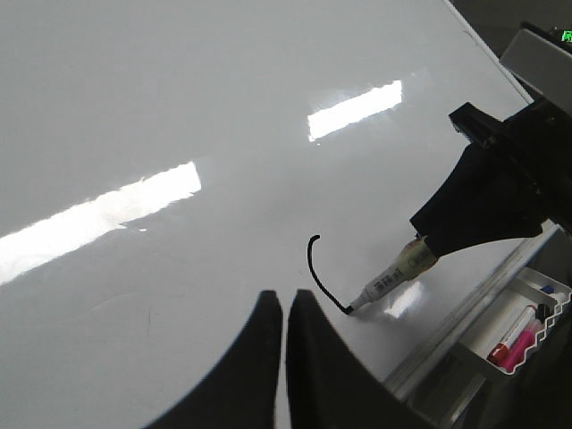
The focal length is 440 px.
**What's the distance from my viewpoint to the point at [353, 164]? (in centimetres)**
42.9 cm.

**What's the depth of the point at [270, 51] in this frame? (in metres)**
0.446 m.

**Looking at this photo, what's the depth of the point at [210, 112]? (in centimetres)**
37.0 cm.

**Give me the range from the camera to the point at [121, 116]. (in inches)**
12.8 in.

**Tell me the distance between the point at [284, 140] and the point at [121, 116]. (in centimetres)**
14.0 cm.

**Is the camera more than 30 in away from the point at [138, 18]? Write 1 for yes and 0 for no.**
0

